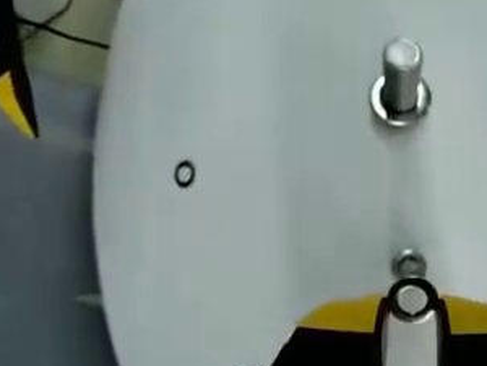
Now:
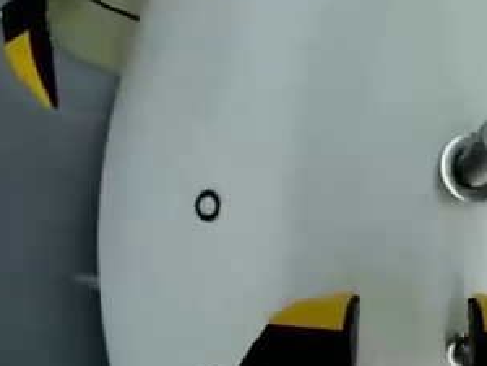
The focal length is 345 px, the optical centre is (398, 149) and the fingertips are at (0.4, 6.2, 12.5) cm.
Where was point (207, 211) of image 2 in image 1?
[184, 179]
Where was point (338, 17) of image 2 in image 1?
[280, 1]
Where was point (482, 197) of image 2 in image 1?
[413, 120]
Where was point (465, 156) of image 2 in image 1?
[386, 84]
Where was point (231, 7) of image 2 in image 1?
[190, 8]
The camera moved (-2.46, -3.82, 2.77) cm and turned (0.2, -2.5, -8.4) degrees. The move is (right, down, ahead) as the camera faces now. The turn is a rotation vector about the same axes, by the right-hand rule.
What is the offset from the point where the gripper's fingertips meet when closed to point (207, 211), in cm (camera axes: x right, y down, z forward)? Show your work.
In image 1: (184, 179)
Lens distortion: too large to triangulate
Estimated depth ≈ 18.4 cm
Right of the camera ≈ -11.6 cm
Down from the camera ≈ 3.8 cm
From the fingertips = (right, down, depth) - fingertips = (-11.6, 3.8, 18.4) - (0.4, 6.2, 12.5) = (-12.0, -2.4, 5.9) cm
Between the fingers? no
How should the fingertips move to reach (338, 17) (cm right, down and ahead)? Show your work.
In image 1: (280, 1)
Lens distortion: too large to triangulate
Estimated depth ≈ 22.1 cm
Right of the camera ≈ -4.1 cm
Down from the camera ≈ -9.0 cm
From the fingertips = (right, down, depth) - fingertips = (-4.1, -9.0, 22.1) - (0.4, 6.2, 12.5) = (-4.5, -15.2, 9.6) cm
Between the fingers? no
